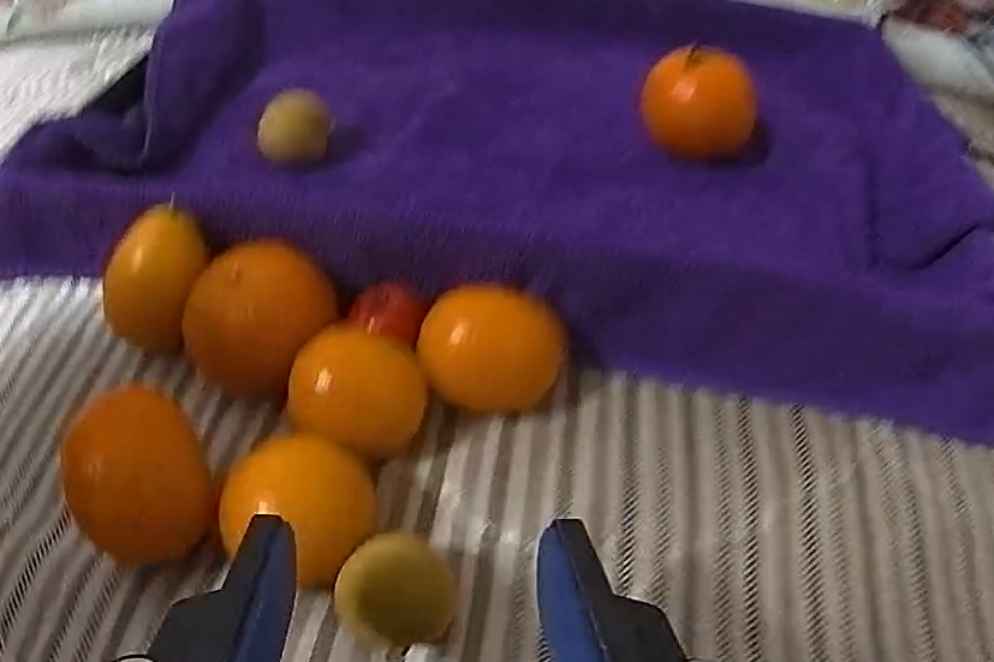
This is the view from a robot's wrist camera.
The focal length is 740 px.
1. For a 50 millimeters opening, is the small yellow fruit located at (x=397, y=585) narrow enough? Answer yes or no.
yes
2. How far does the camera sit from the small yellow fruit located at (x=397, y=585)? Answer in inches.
Depth: 5.7 inches.
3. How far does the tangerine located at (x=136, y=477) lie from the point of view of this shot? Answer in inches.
The tangerine located at (x=136, y=477) sits about 5.9 inches away.
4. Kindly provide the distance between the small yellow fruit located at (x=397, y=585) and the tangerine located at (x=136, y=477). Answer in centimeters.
Approximately 6.0 centimeters.
